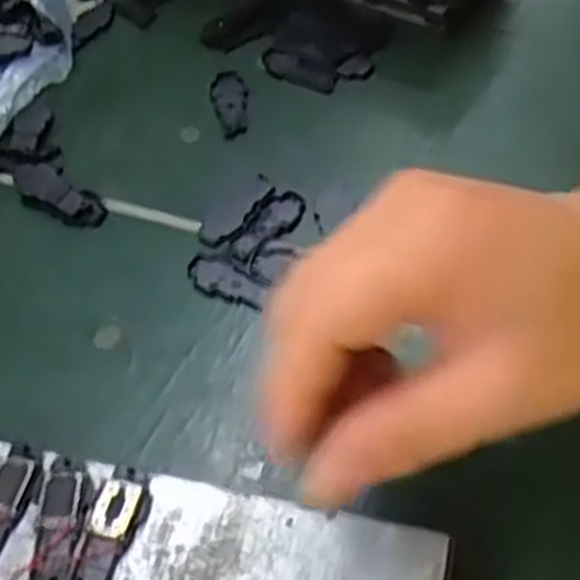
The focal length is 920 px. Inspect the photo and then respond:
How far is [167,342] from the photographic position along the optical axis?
0.352 m

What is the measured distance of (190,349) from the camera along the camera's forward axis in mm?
349

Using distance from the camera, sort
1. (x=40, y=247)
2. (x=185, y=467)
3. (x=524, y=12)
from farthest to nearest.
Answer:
(x=524, y=12)
(x=40, y=247)
(x=185, y=467)

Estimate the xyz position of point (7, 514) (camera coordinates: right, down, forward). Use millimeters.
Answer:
(-84, 66, 286)

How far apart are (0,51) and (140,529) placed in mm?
262

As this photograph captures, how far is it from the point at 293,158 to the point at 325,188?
0.023m

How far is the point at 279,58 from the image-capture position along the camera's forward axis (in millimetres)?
434

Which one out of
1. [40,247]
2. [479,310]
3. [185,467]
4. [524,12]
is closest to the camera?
[479,310]

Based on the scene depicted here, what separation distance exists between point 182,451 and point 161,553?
0.174ft

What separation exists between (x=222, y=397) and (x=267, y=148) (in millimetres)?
118

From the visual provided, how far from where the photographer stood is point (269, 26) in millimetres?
448

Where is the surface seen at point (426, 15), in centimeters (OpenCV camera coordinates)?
(6.4, -12.9, 42.3)

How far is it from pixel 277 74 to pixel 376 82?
48 millimetres

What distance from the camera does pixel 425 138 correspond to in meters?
0.405

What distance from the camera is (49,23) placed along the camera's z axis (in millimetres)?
444

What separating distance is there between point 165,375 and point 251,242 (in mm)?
64

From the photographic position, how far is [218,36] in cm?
44.6

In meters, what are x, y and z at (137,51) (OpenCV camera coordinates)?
(-0.075, -0.117, 0.449)

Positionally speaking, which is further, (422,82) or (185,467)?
(422,82)

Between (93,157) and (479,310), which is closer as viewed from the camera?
(479,310)

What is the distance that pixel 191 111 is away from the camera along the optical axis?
0.418 meters

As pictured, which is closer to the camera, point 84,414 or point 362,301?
point 362,301

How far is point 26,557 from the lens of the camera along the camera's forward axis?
0.916 ft
